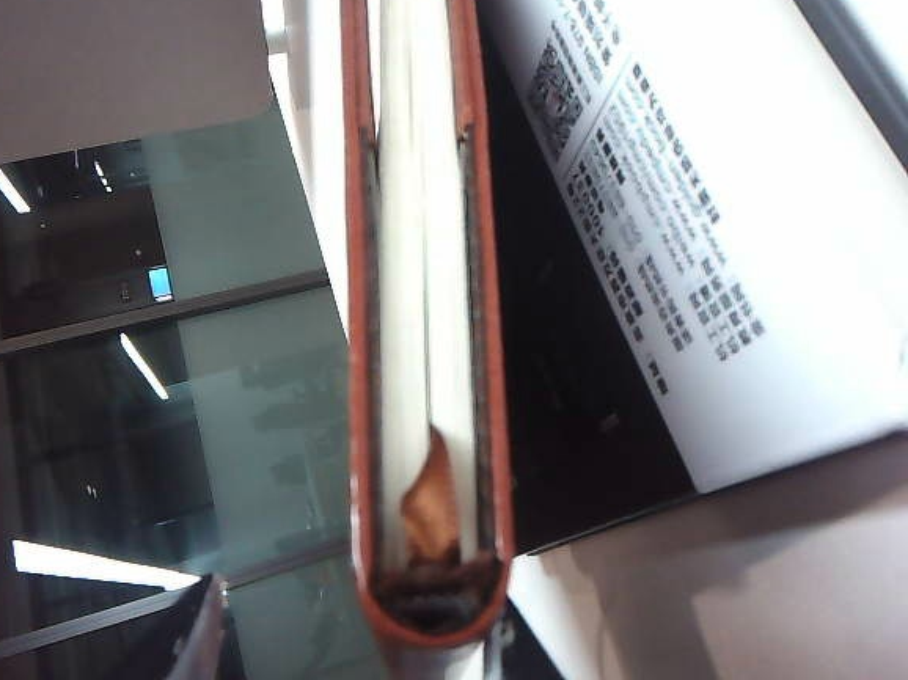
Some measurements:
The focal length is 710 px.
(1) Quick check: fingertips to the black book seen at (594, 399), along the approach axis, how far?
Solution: Roughly 58 millimeters
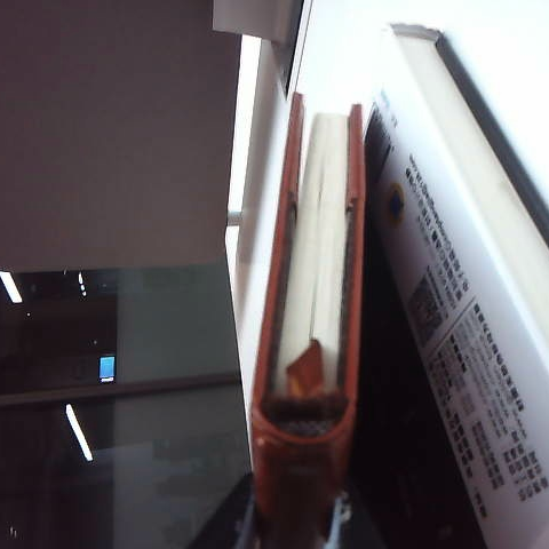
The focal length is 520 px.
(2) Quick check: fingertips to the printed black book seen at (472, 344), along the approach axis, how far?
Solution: Roughly 46 millimeters
